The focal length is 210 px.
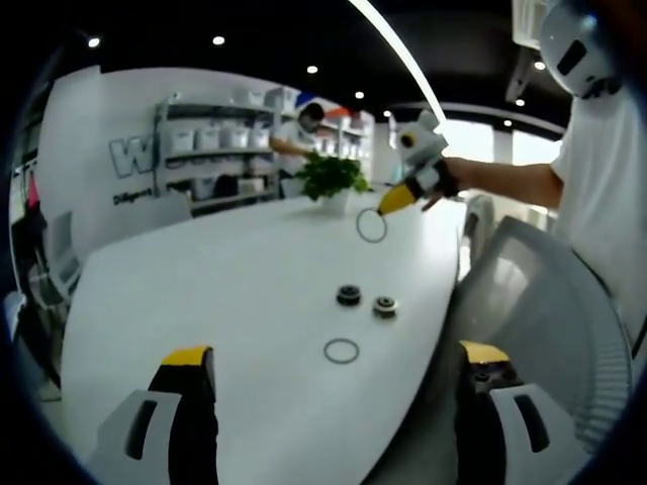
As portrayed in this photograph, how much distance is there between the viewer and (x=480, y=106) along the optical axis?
2.951m

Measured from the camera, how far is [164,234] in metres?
0.729

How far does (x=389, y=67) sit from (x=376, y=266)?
4.234m

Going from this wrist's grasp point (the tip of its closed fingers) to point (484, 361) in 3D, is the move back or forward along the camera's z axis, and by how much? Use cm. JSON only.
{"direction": "back", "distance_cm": 4.2}

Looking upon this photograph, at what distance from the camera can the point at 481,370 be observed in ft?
0.221

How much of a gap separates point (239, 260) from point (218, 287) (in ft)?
0.451

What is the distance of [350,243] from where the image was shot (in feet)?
2.156

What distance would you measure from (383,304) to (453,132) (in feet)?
18.755

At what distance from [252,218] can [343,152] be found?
11.179 feet

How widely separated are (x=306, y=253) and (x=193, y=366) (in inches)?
19.63

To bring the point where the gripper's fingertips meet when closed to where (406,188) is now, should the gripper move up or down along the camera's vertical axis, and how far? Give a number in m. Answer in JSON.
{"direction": "up", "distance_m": 0.136}

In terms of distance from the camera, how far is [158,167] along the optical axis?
5.660 feet

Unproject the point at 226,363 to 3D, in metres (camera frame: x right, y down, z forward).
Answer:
(-0.132, 0.146, 0.223)

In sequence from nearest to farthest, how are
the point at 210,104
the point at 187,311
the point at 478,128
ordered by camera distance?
the point at 187,311 → the point at 210,104 → the point at 478,128

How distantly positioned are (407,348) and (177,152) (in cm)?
223.6

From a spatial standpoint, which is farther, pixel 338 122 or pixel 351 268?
pixel 338 122

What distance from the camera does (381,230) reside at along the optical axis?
784 millimetres

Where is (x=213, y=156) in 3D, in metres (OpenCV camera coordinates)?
(-1.472, -1.165, 2.248)

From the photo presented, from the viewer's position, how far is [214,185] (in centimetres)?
212.1

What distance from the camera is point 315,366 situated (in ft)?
0.769

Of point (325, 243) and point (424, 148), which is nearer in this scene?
point (424, 148)

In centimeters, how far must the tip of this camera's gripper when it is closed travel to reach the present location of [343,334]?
18.6

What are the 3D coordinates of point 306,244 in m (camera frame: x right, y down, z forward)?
(-0.071, -0.013, 0.636)

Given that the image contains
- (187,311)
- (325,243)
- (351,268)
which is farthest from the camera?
(325,243)

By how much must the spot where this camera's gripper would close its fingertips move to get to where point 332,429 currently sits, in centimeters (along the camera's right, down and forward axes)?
(-0.2, 11.7, 3.8)

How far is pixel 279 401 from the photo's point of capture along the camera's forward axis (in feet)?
0.599

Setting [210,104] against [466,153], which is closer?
[210,104]
